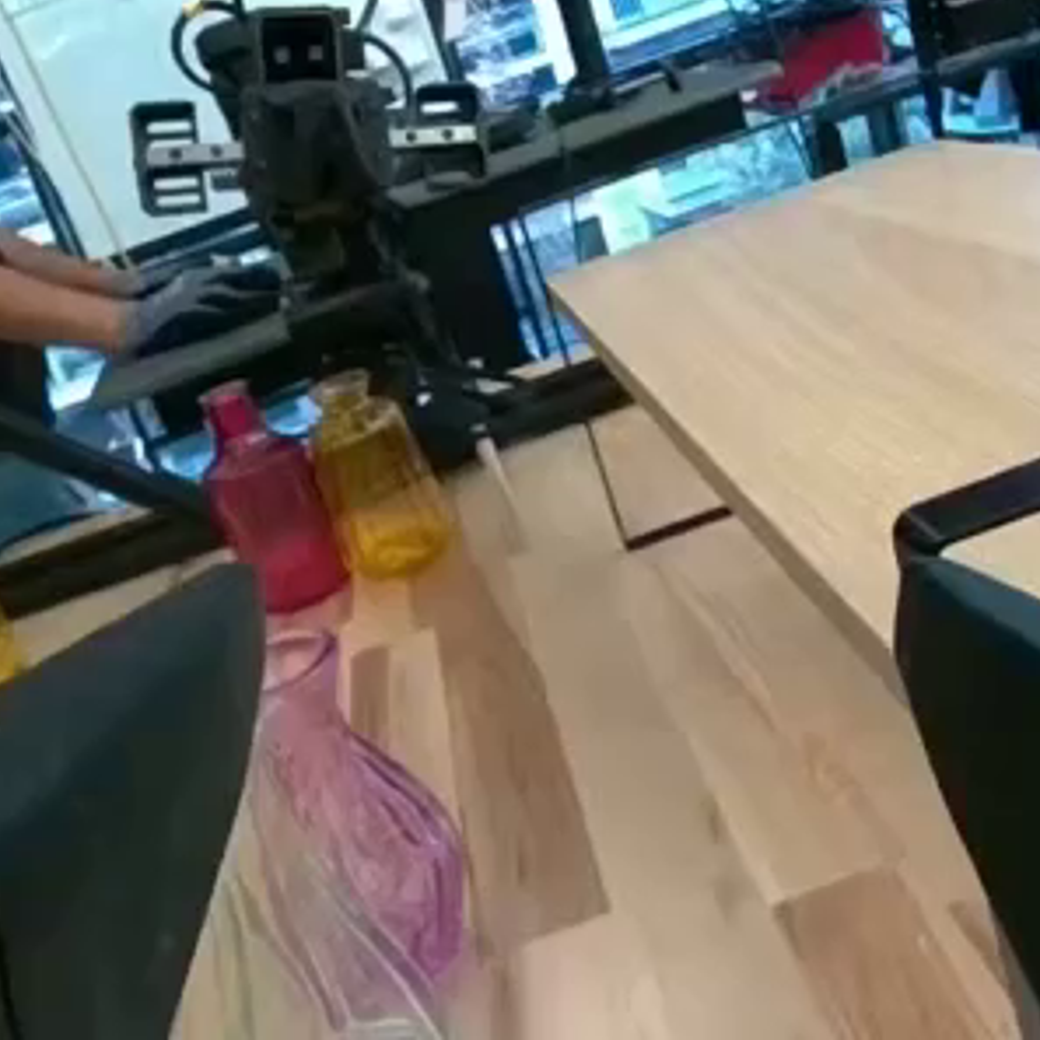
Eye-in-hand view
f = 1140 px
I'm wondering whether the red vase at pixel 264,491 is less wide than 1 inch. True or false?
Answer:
false
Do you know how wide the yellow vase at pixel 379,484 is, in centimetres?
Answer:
about 6.0 centimetres
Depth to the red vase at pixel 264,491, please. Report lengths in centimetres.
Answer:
about 63.8 centimetres
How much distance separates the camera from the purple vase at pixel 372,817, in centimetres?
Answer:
about 43.1 centimetres
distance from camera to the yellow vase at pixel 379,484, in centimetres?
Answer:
about 64.1 centimetres
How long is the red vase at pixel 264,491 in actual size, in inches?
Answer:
about 5.3 inches
